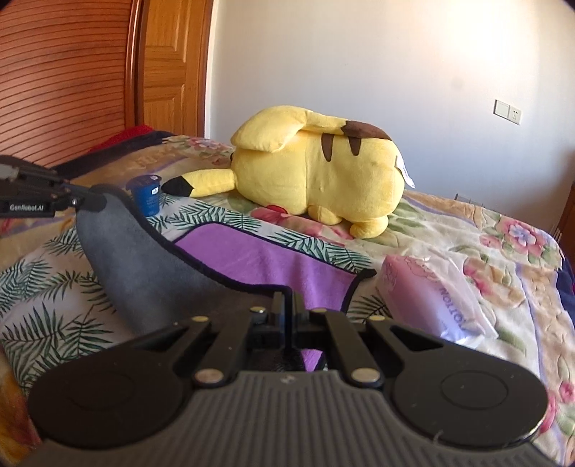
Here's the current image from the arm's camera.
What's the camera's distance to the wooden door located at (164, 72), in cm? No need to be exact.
128
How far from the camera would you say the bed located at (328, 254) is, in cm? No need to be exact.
42
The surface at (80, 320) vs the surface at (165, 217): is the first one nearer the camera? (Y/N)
Y
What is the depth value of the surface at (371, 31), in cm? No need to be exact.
108
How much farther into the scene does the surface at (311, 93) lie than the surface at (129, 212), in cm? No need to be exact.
121
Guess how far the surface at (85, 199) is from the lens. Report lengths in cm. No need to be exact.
21
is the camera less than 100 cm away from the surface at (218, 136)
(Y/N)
N
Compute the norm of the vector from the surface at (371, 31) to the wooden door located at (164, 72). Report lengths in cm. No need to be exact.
123
